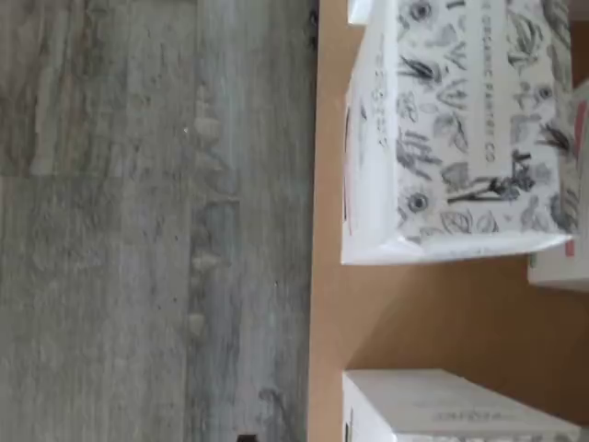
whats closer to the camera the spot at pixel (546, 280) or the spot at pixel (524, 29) The spot at pixel (524, 29)
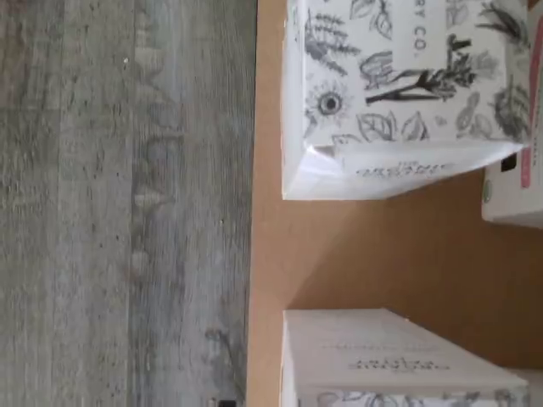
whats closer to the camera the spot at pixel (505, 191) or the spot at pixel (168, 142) The spot at pixel (505, 191)
